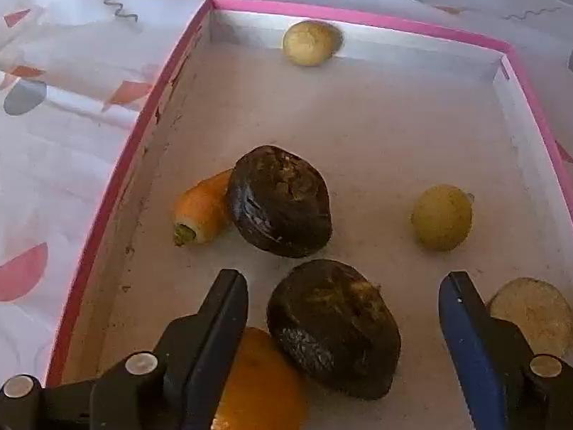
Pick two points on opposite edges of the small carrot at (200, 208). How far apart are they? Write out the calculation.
Real size ≈ 2.3 cm
Edge pixels: (198, 243), (202, 180)
Apparent size = √((202 − 198)² + (243 − 180)²) = 63 px
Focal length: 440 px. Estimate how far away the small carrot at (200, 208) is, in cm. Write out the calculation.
Depth = focal length × real size / apparent size = 440 × 2.3 / 63 = 16.1 cm
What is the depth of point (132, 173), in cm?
15.9
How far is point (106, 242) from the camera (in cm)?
13.8
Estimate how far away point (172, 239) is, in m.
0.162
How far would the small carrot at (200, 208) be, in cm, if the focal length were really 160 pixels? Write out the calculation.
Depth = focal length × real size / apparent size = 160 × 2.3 / 63 = 5.8 cm
